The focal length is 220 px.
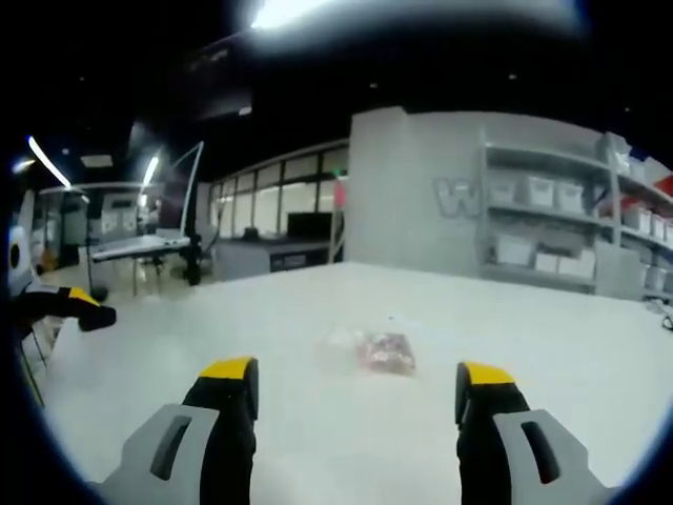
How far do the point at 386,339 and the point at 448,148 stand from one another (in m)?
3.109

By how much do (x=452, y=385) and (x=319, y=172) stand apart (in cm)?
416.8

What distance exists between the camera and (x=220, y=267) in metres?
2.641

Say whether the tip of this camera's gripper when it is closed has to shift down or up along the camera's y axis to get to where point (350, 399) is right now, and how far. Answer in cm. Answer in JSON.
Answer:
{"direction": "down", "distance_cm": 8.4}

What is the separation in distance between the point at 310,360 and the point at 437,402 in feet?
0.539

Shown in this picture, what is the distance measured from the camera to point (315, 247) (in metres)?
2.843

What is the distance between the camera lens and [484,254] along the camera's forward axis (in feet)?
7.581

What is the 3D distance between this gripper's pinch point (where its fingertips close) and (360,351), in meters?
0.180

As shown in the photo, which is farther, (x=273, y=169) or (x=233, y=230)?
(x=233, y=230)

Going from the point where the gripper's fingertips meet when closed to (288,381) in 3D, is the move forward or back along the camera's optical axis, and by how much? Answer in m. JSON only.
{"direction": "forward", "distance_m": 0.088}

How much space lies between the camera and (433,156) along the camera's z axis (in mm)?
2686

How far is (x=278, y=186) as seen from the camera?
4.363 m

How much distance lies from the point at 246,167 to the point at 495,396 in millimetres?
5687

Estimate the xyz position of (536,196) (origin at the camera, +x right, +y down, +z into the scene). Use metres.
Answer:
(1.831, -0.642, 1.557)

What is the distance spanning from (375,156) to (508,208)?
2.003 metres

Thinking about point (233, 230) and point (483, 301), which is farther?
point (233, 230)

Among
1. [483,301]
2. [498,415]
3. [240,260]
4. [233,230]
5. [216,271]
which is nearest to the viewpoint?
[498,415]

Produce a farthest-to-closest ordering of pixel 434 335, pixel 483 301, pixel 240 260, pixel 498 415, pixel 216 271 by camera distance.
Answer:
pixel 216 271 > pixel 240 260 > pixel 483 301 > pixel 434 335 > pixel 498 415

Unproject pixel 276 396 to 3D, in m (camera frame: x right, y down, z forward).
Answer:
(-0.076, 0.137, 0.187)

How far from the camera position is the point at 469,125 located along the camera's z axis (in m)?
2.364

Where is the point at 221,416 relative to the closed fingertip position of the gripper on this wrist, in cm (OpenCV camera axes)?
(-5.9, 0.2, -7.1)

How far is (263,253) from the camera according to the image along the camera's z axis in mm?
2217

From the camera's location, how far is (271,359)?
0.255m

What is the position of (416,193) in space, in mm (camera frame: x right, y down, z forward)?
(903, -933, 2857)

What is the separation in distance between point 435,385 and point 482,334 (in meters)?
0.193

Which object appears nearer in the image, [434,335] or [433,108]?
[434,335]

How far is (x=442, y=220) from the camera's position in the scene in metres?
2.735
